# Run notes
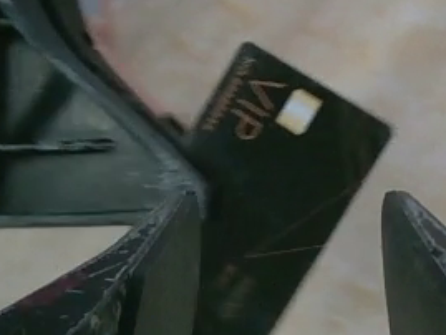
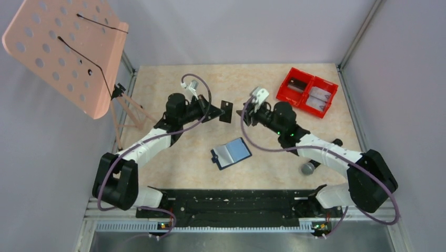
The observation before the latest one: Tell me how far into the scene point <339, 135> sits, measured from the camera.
I'd estimate 19.8 cm.
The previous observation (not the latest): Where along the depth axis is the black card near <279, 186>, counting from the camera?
20.4 cm, roughly.
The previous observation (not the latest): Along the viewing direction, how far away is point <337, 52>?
Estimated at 50.6 cm.
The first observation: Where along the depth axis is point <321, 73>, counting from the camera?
Around 50.3 cm.
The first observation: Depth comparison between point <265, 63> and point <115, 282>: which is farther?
Point <265, 63> is deeper.
